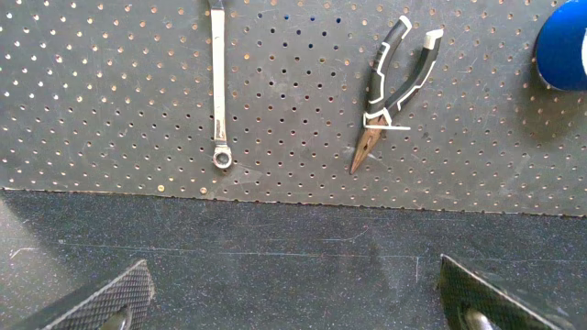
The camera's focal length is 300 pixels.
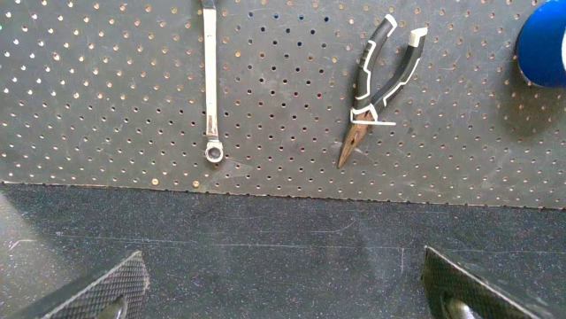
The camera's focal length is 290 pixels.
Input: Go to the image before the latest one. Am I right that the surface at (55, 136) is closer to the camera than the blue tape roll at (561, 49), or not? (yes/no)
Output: no
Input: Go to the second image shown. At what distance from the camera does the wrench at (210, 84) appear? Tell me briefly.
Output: Maybe 312 millimeters.
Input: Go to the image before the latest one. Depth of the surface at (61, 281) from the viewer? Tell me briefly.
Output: Somewhere near 259 millimeters.
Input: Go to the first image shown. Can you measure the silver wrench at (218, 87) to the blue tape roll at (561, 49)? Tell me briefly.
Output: ~338 millimeters
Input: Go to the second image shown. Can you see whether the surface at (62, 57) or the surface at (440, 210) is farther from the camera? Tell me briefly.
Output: The surface at (440, 210) lies farther out.
